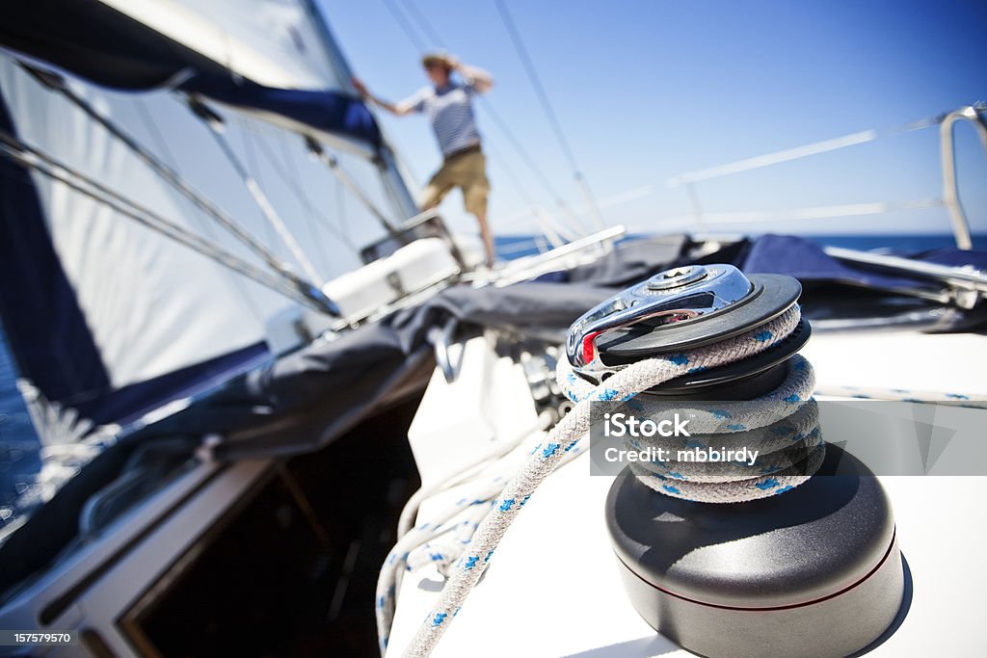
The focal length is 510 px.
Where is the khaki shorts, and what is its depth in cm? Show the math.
Pixel: (461, 178)
Edges: (422, 197), (486, 171)
Apparent size = sqrt((486 - 422)^2 + (197 - 171)^2) = 69 px
Physical size ≈ 53.4 cm
Distance = focal length * physical size / apparent size = 510 * 53.4 / 69 = 394.7 cm
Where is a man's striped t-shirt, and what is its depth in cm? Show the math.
Pixel: (448, 115)
Edges: (428, 87), (469, 145)
Apparent size = sqrt((469 - 428)^2 + (145 - 87)^2) = 71 px
Physical size ≈ 56.2 cm
Distance = focal length * physical size / apparent size = 510 * 56.2 / 71 = 403.7 cm
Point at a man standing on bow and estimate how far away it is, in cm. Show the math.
Pixel: (452, 134)
Edges: (428, 55), (488, 264)
Apparent size = sqrt((488 - 428)^2 + (264 - 55)^2) = 217 px
Physical size ≈ 171.3 cm
Distance = focal length * physical size / apparent size = 510 * 171.3 / 217 = 402.6 cm
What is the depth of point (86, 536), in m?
1.985
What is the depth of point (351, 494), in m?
3.646
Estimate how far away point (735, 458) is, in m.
0.951
